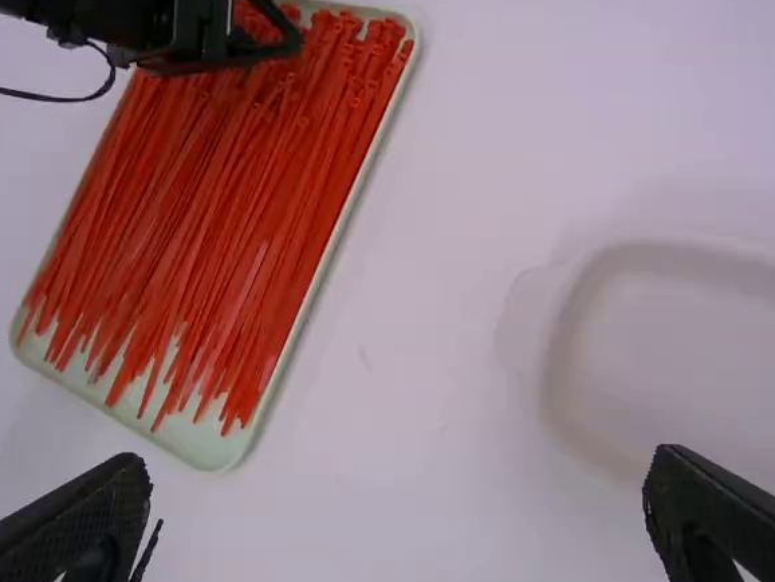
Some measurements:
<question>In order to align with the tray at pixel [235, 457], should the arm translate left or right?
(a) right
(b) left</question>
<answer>b</answer>
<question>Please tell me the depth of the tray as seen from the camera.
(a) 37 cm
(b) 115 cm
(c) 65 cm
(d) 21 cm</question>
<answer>a</answer>
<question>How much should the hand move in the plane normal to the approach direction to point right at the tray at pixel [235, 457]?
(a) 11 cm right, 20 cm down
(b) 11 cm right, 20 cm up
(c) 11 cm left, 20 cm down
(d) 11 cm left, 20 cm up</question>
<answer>c</answer>
